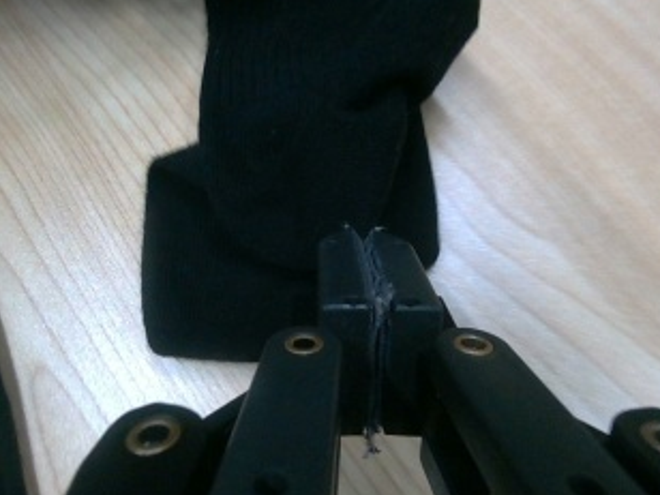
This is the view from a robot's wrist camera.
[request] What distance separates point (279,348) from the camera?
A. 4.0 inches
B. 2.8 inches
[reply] B
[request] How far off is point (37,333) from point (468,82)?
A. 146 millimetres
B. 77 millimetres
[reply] A
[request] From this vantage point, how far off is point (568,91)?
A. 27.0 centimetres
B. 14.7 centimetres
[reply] B
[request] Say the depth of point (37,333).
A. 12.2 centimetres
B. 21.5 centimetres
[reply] A
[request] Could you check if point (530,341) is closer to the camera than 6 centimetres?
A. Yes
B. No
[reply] B
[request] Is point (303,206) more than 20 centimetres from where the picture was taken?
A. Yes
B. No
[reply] B
